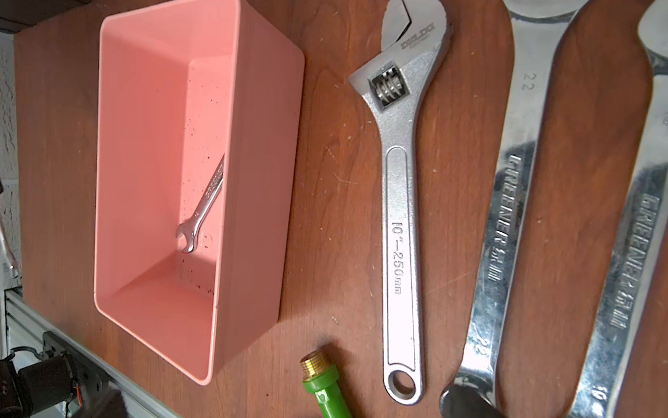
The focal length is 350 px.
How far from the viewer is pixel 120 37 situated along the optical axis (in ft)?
0.841

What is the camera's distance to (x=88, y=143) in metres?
0.437

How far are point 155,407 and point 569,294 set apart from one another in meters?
0.423

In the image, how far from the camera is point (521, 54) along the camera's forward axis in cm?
19.3

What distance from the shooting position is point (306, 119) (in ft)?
0.869

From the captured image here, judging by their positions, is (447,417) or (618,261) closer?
(447,417)

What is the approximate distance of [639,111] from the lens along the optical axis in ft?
0.584

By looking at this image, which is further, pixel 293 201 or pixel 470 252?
pixel 293 201

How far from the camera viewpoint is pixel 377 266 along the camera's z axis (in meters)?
0.245

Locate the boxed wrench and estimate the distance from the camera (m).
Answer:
[201,207], 0.322 m

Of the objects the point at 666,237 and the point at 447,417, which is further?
the point at 666,237

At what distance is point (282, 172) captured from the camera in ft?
0.823

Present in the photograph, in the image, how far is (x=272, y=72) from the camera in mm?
220

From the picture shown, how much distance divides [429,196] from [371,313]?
0.085m

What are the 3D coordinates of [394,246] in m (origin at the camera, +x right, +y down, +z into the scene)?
(0.037, 0.022, 0.229)

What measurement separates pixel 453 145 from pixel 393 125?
0.120 ft

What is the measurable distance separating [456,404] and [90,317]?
52.5 centimetres

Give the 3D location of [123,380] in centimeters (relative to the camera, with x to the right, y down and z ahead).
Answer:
(-27.2, 20.6, 41.5)
